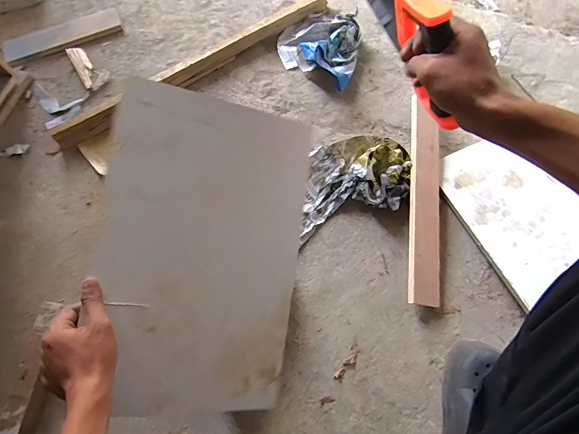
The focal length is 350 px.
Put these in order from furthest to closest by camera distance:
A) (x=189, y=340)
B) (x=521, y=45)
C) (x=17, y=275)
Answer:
(x=521, y=45), (x=17, y=275), (x=189, y=340)

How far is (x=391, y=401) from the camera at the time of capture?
622 millimetres

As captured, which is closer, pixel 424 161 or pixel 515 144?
pixel 515 144

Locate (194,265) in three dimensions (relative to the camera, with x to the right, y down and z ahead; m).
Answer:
(-0.128, 0.065, 0.463)

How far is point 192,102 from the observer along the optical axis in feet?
1.526

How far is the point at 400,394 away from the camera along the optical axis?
0.624 metres

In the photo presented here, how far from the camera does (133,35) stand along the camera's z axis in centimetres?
95.8

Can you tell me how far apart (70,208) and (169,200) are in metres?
0.473

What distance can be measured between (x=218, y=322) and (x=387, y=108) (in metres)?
0.624

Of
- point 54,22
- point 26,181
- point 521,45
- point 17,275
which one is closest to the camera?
point 17,275

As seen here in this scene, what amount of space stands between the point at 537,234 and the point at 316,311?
45.6cm

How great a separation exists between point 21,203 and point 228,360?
2.122 ft

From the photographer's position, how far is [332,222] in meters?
0.741

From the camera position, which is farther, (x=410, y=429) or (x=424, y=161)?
(x=424, y=161)

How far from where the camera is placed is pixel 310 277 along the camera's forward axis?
0.698 metres

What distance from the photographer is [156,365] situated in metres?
0.436

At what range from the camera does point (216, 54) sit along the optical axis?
2.888ft

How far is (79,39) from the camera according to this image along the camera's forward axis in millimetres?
942

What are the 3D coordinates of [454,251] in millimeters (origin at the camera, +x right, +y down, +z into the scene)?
(335, 70, 709)

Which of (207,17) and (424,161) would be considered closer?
(424,161)

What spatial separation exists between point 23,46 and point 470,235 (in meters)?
1.240

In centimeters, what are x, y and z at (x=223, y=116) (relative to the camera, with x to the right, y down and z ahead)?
(-9.2, -14.1, 48.1)

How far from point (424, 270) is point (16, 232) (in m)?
0.867
